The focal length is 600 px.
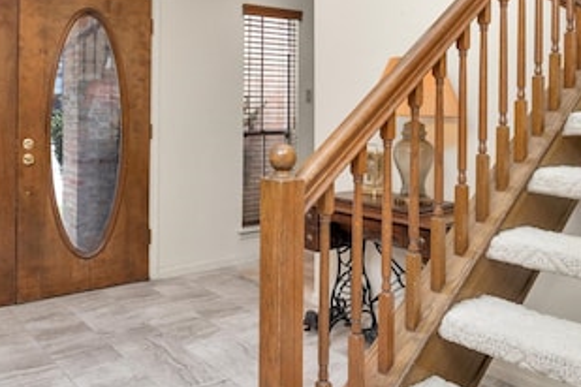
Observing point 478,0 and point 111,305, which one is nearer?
point 478,0

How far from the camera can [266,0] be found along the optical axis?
15.0 ft

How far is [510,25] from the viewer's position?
2698 millimetres

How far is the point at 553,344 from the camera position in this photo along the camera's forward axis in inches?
61.6

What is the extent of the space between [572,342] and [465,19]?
0.88 metres

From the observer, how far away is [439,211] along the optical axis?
68.3 inches

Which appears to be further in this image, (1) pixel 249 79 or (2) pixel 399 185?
(1) pixel 249 79

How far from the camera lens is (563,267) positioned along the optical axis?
169 centimetres

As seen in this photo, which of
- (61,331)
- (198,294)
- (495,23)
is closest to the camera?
(495,23)

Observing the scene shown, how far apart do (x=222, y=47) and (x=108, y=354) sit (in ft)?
7.74

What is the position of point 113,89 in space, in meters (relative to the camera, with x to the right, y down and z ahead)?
(-1.19, -0.70, 3.87)

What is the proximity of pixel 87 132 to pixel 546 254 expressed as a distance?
116 inches

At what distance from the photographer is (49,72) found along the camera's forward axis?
3.53 m

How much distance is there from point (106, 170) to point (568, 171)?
9.48 ft

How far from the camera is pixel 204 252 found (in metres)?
4.49

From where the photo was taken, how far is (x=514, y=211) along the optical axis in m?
1.92

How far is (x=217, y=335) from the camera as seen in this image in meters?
3.30

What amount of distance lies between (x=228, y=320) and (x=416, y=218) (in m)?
2.09

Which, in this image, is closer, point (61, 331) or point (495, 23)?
point (495, 23)

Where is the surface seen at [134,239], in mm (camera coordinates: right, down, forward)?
(-1082, 309, 4097)

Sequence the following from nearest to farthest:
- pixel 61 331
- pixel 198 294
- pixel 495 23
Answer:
pixel 495 23 → pixel 61 331 → pixel 198 294

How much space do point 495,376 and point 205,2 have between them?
2.99 meters

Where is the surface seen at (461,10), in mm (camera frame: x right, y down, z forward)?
(479, -521, 1688)
